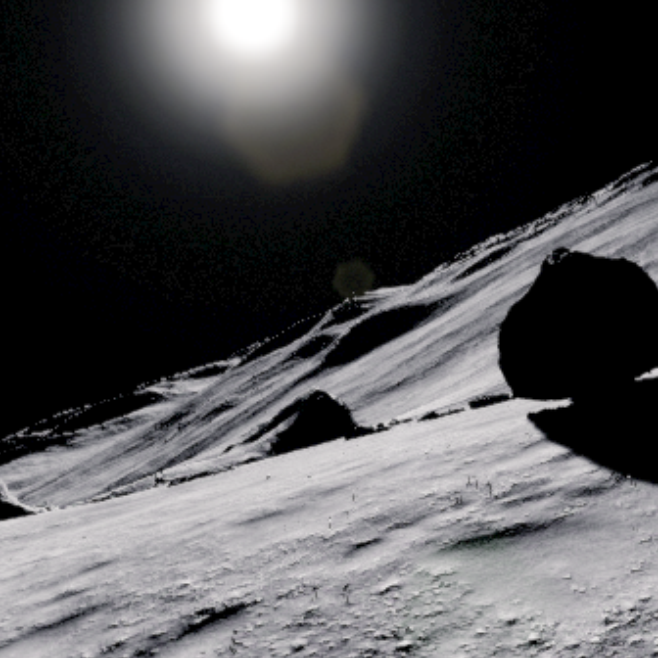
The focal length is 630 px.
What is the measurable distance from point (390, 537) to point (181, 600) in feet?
6.45

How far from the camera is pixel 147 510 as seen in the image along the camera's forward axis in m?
13.3

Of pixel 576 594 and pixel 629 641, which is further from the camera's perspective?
pixel 576 594

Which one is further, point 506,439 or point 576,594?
point 506,439

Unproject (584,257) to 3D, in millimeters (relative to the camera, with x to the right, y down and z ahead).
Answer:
(3814, -1009, 9023)

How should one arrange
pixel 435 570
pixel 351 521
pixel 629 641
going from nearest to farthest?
pixel 629 641
pixel 435 570
pixel 351 521

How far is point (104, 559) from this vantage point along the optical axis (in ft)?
28.4

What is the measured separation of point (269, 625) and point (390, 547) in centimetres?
122

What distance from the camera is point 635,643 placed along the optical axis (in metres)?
2.79

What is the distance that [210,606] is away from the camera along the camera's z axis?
17.1ft

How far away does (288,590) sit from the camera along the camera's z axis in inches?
195

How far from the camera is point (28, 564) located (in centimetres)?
1052

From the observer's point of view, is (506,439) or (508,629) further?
(506,439)

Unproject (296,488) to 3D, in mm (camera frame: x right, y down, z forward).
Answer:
(-436, 2428, 9304)

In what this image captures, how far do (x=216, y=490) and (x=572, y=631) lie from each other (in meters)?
10.5

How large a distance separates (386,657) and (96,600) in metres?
4.31

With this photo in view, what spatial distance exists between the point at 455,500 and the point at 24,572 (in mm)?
7274

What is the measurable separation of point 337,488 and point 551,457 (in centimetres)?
307

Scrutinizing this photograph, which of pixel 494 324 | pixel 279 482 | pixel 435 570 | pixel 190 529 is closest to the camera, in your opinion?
pixel 435 570

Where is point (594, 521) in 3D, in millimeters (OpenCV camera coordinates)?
(1892, 1387, 4235)

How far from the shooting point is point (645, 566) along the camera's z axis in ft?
11.2

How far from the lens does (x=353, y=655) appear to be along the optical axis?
361cm

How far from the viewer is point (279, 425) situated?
55.9 m
